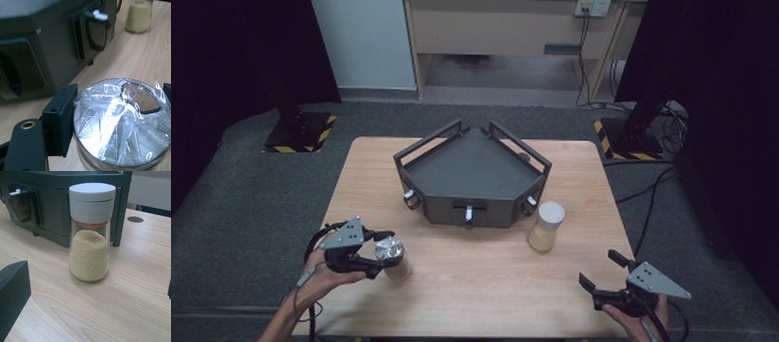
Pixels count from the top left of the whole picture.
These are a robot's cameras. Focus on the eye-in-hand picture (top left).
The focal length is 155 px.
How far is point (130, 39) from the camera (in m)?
0.467
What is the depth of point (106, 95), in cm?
8.9
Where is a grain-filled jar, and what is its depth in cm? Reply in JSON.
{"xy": [138, 14], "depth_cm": 43.6}
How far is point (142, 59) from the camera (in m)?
0.396
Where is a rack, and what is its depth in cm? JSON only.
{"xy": [24, 45], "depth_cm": 19.9}
